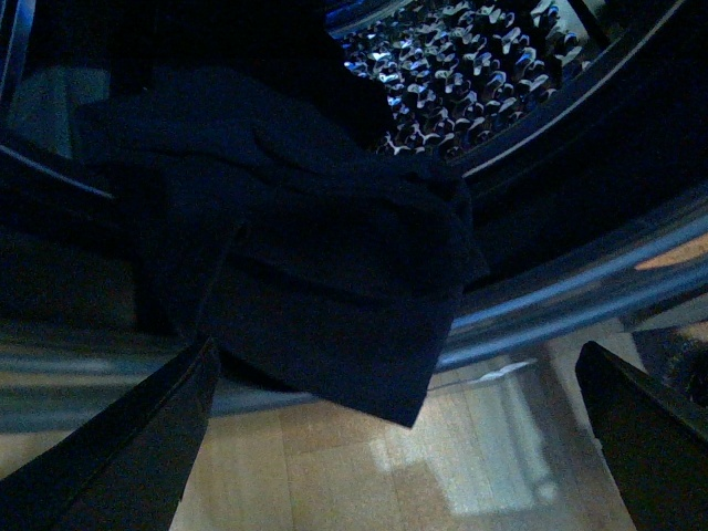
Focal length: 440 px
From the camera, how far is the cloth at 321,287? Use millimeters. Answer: 231
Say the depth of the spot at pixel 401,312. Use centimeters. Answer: 23.2
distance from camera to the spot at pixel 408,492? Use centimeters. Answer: 54.3
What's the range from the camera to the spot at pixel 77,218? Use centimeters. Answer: 21.5
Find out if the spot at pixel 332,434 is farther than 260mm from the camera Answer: yes
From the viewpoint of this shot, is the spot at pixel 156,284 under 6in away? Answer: no
